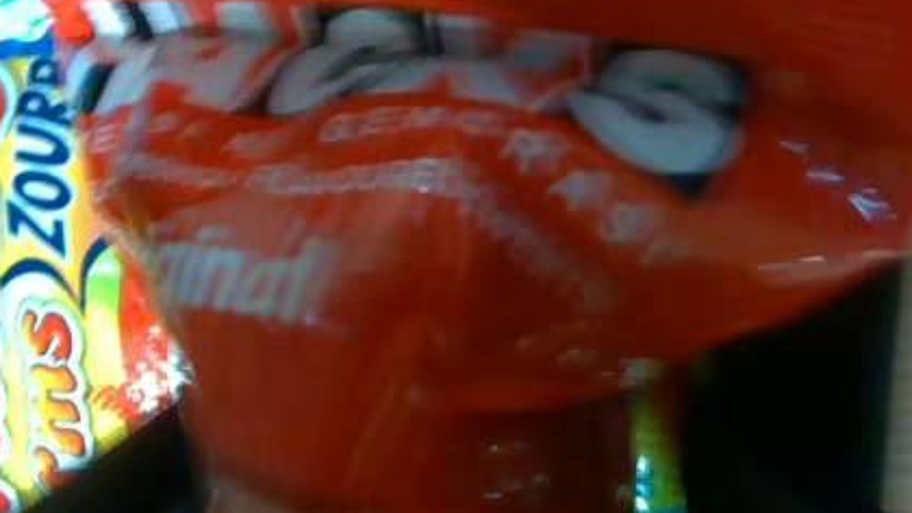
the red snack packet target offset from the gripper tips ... Right by 1.4 cm, up by 4.7 cm, back by 0.0 cm.
